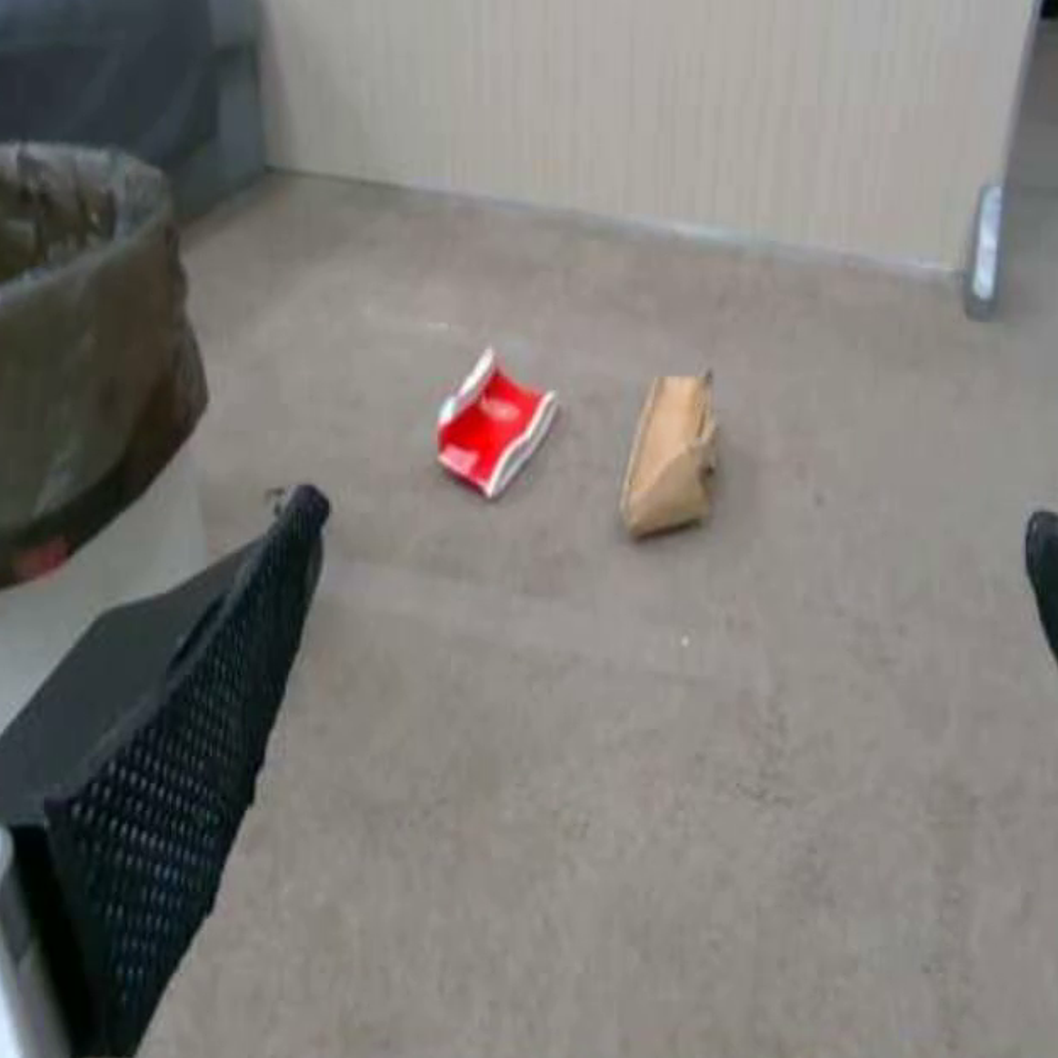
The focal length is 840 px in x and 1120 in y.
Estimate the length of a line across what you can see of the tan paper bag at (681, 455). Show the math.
Physical size ~ 8.7 cm
Edge pixels: (631, 450), (714, 459)
Size in the image = sqrt((714 - 631)**2 + (459 - 450)**2) = 83 px
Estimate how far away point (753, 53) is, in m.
1.27
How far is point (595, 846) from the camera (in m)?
0.55
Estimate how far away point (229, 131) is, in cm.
137.2
